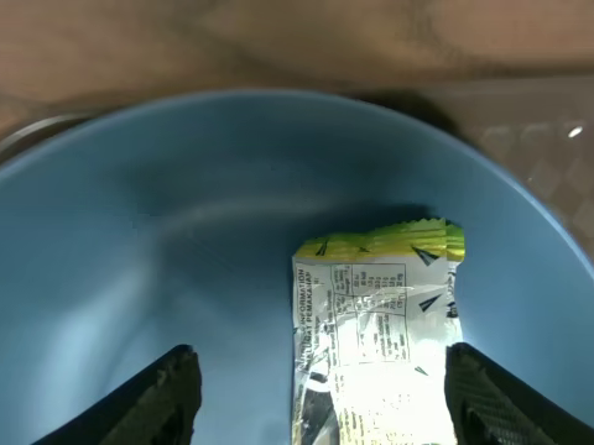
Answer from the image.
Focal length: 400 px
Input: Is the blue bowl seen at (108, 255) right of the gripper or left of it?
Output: left
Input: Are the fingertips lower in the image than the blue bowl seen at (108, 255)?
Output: yes
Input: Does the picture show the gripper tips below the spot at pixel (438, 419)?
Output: no
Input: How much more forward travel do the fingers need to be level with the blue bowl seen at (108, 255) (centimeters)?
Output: 3.3 cm
